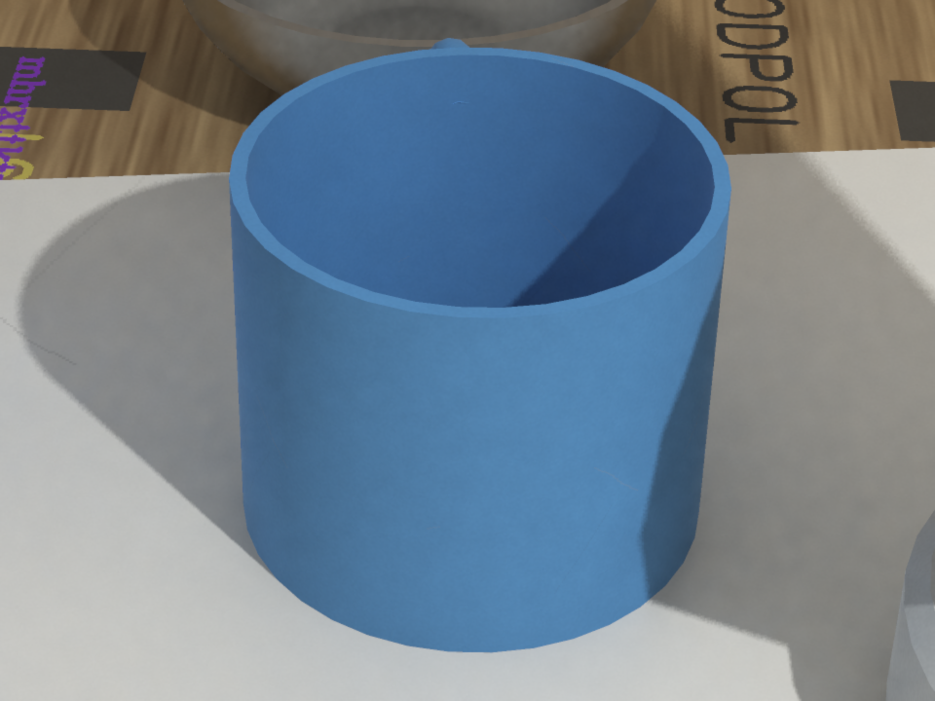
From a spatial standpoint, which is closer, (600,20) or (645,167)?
(645,167)

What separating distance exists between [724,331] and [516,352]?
0.133m

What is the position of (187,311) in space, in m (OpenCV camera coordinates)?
(-0.062, -0.009, 0.543)

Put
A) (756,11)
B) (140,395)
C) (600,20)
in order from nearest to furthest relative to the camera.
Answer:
(140,395), (600,20), (756,11)

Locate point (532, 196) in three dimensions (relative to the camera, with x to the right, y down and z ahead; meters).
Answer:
(0.013, -0.031, 0.501)

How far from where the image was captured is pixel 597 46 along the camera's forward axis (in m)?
0.576

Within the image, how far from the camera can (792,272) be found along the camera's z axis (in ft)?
1.839

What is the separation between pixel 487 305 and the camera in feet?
1.702

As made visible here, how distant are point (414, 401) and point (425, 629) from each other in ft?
0.174

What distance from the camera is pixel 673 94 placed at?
0.627 metres

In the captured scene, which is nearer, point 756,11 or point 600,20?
point 600,20

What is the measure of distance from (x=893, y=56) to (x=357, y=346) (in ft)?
0.882

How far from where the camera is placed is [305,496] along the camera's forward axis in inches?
17.77

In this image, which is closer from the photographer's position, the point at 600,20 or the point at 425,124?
the point at 425,124

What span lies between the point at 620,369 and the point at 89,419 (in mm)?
135

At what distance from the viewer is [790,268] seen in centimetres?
56.2

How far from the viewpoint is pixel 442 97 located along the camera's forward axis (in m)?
0.488

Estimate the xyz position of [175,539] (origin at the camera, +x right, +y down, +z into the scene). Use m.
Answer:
(-0.057, 0.037, 0.482)

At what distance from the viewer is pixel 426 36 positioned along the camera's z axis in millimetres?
636

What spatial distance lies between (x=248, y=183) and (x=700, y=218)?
0.085m

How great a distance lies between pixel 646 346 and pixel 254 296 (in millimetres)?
70

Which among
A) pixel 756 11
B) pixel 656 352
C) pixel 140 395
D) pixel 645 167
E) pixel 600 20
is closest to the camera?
pixel 656 352

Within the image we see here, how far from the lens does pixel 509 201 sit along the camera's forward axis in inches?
19.79
